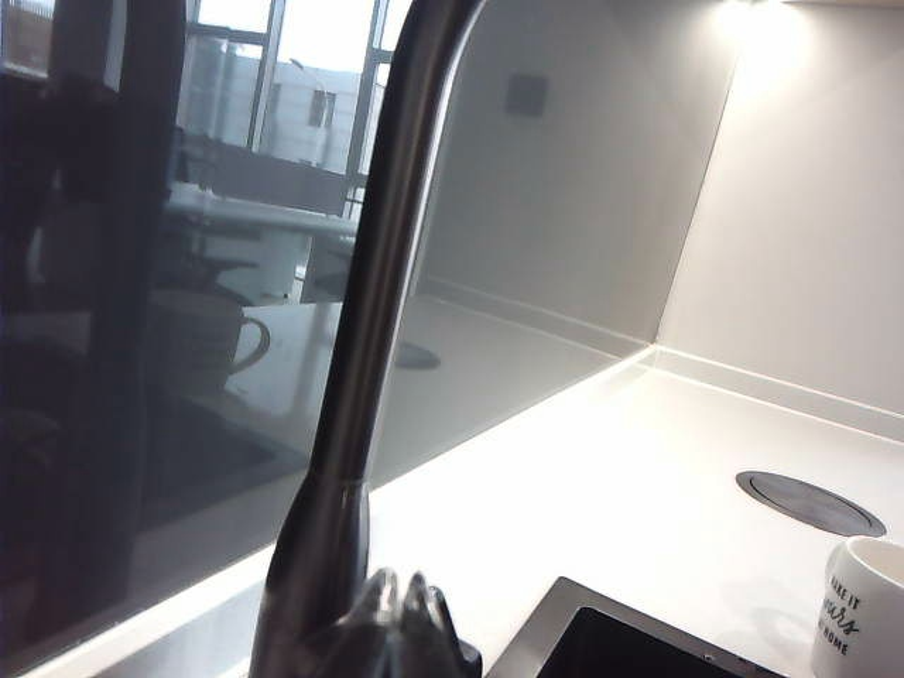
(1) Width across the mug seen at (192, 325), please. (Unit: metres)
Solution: 0.046 metres
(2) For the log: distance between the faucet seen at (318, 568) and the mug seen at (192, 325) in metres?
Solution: 0.116 metres
